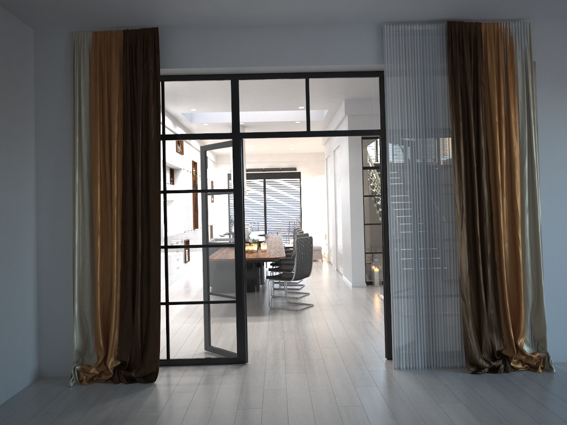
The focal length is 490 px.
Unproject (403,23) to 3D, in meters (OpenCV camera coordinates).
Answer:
(1.08, -1.58, 4.41)

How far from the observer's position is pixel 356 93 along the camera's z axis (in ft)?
15.1

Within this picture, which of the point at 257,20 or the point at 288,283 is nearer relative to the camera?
the point at 257,20

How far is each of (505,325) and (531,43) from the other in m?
2.51

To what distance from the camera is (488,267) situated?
4.25 metres

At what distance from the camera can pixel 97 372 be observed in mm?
4157

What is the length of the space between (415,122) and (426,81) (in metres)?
0.38

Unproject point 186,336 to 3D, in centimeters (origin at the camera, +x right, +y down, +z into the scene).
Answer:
(-90, 127, 455)

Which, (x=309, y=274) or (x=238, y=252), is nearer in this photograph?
(x=238, y=252)

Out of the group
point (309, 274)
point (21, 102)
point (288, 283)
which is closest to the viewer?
point (21, 102)

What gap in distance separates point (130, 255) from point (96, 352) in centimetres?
86

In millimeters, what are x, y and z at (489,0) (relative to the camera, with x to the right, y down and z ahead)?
(1674, -1615, 3984)

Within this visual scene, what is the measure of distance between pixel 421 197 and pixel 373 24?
5.29ft

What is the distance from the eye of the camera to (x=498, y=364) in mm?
4164

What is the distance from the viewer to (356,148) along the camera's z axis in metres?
8.80

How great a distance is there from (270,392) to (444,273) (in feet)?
5.93

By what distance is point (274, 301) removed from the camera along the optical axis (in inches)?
298

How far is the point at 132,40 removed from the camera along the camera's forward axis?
4300mm

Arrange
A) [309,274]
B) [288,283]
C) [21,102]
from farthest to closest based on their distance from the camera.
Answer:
1. [288,283]
2. [309,274]
3. [21,102]

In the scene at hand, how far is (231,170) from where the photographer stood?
4588 mm

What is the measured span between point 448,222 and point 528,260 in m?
0.77

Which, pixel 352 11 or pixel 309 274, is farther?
pixel 309 274

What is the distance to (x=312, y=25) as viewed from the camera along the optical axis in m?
4.40
